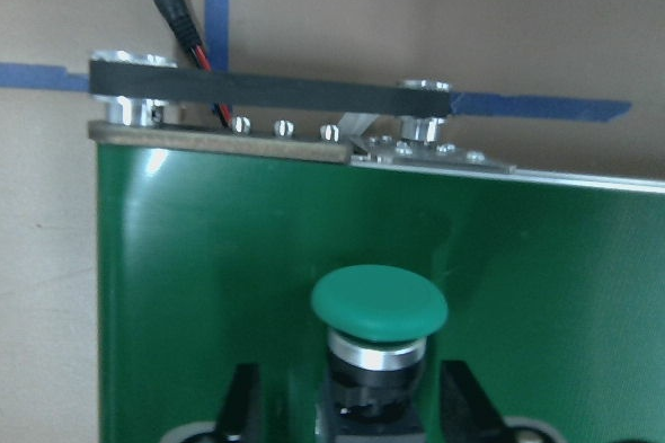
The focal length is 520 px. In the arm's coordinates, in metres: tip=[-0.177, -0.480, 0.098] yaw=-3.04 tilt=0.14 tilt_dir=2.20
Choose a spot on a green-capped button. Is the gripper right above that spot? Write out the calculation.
Green-capped button: at (378, 307)
Spot straight below the gripper: (347, 389)
Error right in the picture ≈ 0.008 m
Error up in the picture ≈ 0.029 m
Picture right, in the arm's axes = (cos(yaw), sin(yaw)) = (cos(-3.04), sin(-3.04)) = (-0.995, -0.101)
Picture up, in the arm's axes = (-sin(yaw), cos(yaw)) = (0.101, -0.995)
Move = error right * picture right + error up * picture up = 0.008 * (-0.995, -0.101) + 0.029 * (0.101, -0.995) = (-0.005, -0.030) m
Goal = tip + move = (-0.177, -0.480) + (-0.005, -0.030) = (-0.182, -0.510) m
Distance to move = sqrt((-0.005)^2 + (-0.030)^2) = 0.030 m
Lined up (within 0.02 m)? 0.030 >= 0.02, so no
